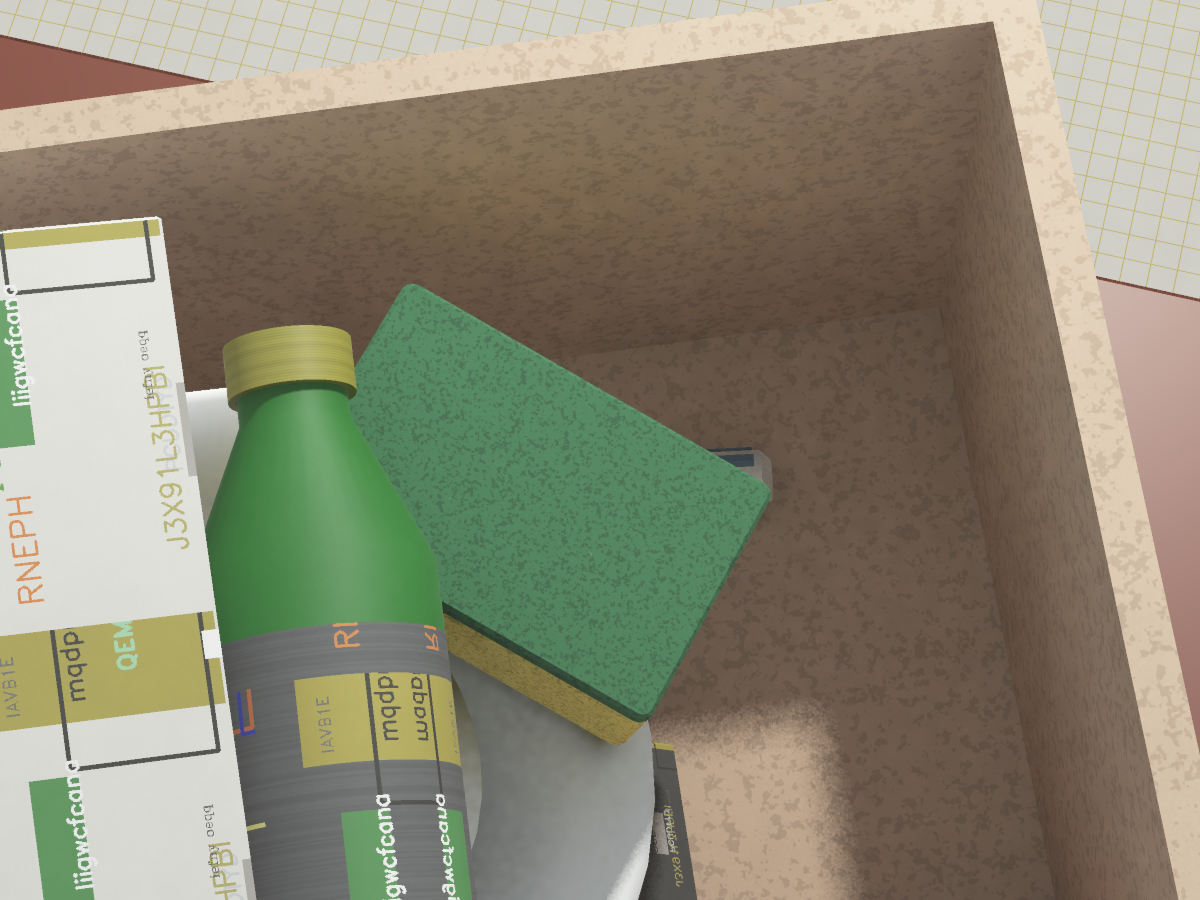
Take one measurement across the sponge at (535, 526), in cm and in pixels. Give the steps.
Physical size ≈ 9.5 cm
Endpoints: (356, 423), (702, 622)
Apparent size = √((702 - 356)² + (622 - 423)²) = 399 px
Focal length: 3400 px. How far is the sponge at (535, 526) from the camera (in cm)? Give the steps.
Depth = focal length × physical size / apparent size = 3400 × 9.5 / 399 = 81.0 cm
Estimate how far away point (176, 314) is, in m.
0.910
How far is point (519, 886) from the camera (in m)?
0.837
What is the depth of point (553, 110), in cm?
83.3
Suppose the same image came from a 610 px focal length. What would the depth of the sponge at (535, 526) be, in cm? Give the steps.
Depth = focal length × physical size / apparent size = 610 × 9.5 / 399 = 14.5 cm
